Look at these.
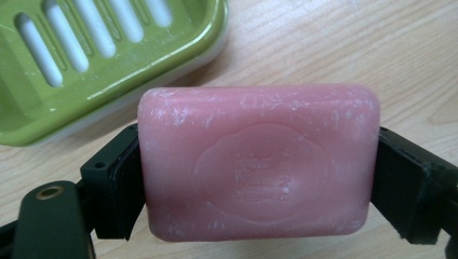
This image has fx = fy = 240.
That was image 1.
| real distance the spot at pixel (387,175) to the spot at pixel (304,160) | 2.8 cm |
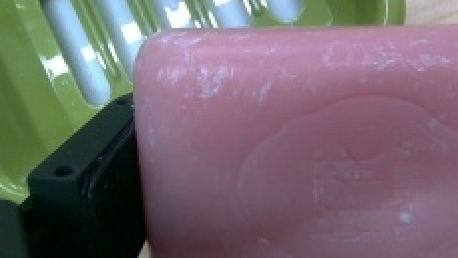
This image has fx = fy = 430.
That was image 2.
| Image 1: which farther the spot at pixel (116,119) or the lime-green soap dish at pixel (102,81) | The spot at pixel (116,119) |
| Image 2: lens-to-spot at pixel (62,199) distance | 6.9 cm |
